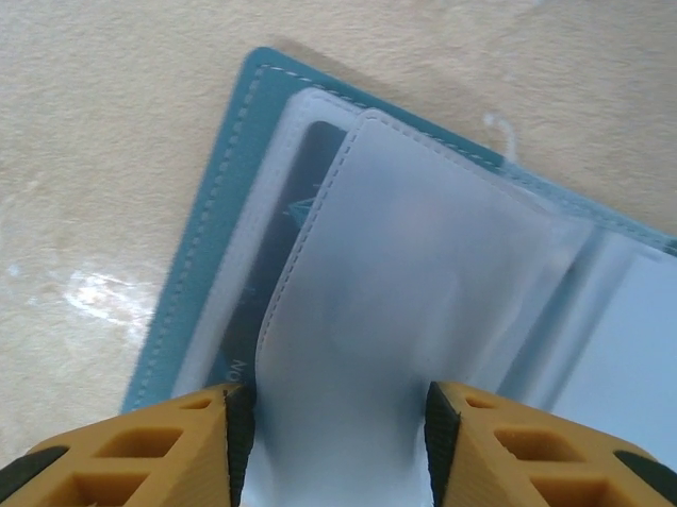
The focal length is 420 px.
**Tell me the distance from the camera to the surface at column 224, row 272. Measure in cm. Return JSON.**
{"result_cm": 9.5}

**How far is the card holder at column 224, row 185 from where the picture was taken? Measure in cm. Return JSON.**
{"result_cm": 9.2}

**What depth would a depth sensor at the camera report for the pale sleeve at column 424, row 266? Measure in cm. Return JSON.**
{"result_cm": 9.2}

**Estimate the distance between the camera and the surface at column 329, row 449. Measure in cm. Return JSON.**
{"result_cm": 9.9}

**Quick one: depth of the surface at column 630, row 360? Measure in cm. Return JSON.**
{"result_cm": 9.9}

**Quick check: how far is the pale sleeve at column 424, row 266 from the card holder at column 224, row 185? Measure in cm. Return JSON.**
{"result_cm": 4.8}

